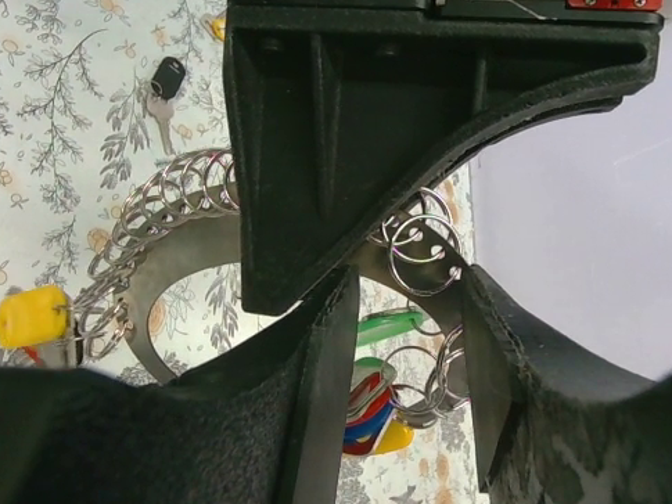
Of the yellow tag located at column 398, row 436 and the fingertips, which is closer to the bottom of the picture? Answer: the yellow tag located at column 398, row 436
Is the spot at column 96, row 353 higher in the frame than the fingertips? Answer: no
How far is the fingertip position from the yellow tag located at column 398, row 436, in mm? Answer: 54mm
